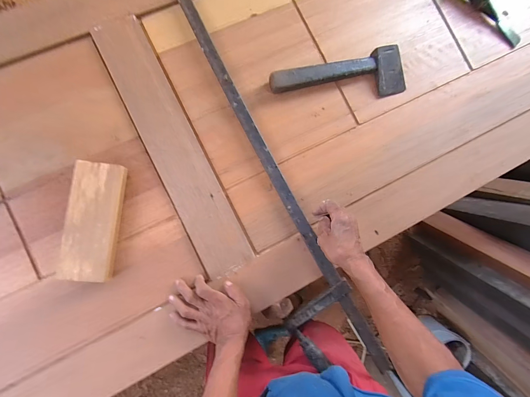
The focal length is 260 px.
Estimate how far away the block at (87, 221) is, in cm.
52.5
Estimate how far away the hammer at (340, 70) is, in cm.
61.4
